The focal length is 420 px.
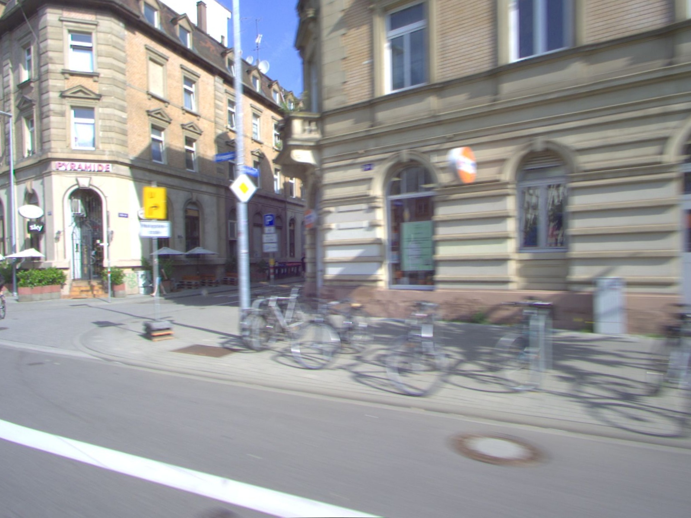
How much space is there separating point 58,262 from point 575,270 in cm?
2076

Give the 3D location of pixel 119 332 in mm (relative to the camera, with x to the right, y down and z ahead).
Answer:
(-5159, 1602, 9517)

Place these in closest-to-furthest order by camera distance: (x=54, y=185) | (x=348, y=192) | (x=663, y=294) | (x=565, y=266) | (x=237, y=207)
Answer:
1. (x=663, y=294)
2. (x=565, y=266)
3. (x=348, y=192)
4. (x=54, y=185)
5. (x=237, y=207)

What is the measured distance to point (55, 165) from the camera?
19292mm

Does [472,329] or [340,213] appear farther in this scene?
[340,213]

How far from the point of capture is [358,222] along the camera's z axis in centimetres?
1105

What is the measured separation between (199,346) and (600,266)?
775cm

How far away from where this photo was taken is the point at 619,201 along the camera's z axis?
8085mm

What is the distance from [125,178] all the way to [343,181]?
47.0ft

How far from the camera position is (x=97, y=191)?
19930 mm

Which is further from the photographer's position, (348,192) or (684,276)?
(348,192)

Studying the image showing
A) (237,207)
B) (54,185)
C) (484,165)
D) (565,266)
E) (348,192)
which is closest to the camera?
(565,266)

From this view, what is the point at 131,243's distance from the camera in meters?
20.8

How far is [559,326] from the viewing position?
8486 mm

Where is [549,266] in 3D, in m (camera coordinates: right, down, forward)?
(4.23, 0.16, 8.94)

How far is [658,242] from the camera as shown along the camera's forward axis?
25.6ft

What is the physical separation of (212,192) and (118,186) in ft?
22.5

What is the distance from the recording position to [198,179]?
25.2 meters

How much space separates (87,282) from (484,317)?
18.7 metres

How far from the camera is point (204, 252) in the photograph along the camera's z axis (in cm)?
2415

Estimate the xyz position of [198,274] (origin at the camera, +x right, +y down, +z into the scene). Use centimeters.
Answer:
(-834, 86, 2377)

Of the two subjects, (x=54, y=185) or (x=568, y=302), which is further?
(x=54, y=185)

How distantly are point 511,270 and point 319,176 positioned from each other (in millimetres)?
5613
